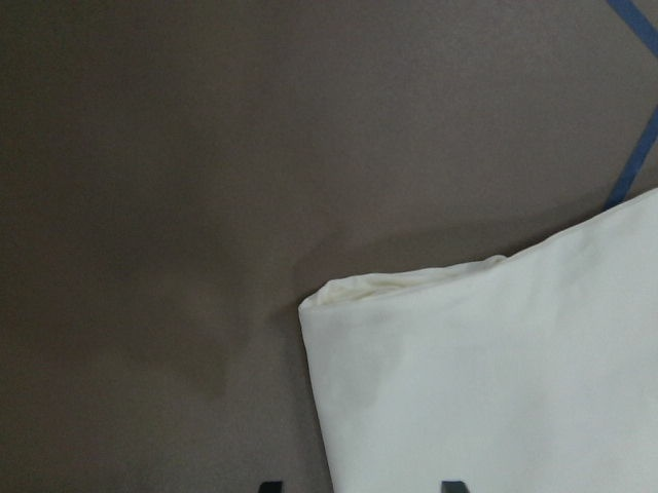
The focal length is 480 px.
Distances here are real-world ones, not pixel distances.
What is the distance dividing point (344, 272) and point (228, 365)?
5.8cm

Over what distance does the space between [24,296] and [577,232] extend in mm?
228

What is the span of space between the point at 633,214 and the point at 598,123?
0.047 m

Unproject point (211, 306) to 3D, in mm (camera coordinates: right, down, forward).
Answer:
(-44, 22, 180)

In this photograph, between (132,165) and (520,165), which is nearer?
(132,165)

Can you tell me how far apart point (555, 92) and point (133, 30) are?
0.590 ft

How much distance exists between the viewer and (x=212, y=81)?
0.563ft

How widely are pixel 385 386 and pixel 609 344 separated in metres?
0.124

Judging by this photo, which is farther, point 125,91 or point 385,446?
point 385,446

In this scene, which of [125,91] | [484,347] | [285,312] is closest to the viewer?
[125,91]

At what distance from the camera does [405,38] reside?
0.193 m

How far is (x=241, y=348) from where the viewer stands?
186mm

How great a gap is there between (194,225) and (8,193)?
0.195 ft

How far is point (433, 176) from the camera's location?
0.671 feet

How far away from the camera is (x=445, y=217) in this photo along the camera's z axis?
0.209 meters

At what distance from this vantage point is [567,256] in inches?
8.74

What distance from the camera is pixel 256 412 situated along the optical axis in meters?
0.190

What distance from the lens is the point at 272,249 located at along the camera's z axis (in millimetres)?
185

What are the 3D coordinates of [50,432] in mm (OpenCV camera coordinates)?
(-98, 65, 168)

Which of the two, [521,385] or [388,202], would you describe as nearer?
[388,202]

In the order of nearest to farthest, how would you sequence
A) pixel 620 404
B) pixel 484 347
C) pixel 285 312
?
pixel 285 312, pixel 484 347, pixel 620 404

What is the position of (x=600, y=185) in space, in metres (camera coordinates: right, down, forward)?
(0.133, -0.031, 0.235)

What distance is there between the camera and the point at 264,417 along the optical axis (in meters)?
0.192
